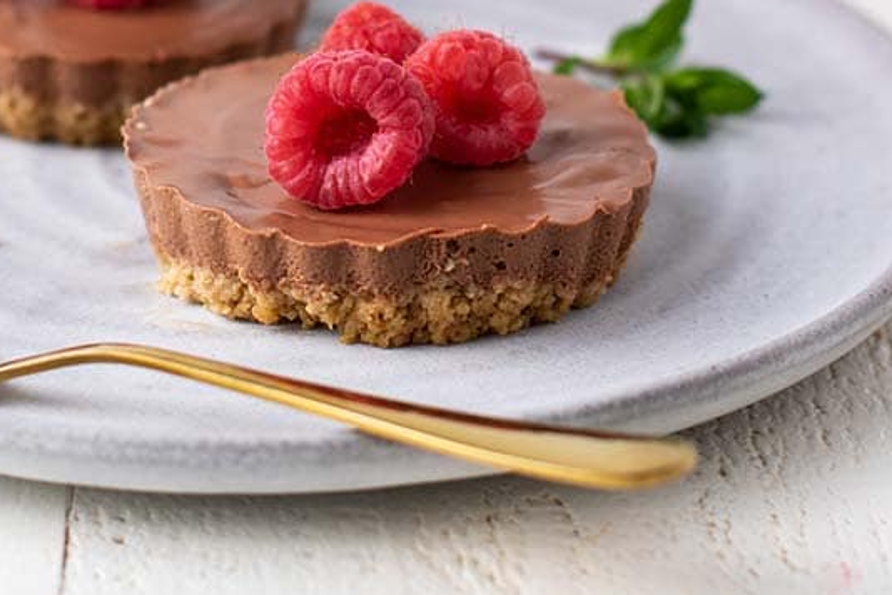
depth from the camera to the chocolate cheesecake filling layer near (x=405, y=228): 48.2 cm
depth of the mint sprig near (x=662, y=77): 55.4 cm
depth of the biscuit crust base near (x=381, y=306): 47.9 cm
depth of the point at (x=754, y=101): 55.3 cm
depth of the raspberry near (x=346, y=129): 48.8 cm
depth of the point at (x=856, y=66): 56.6 cm
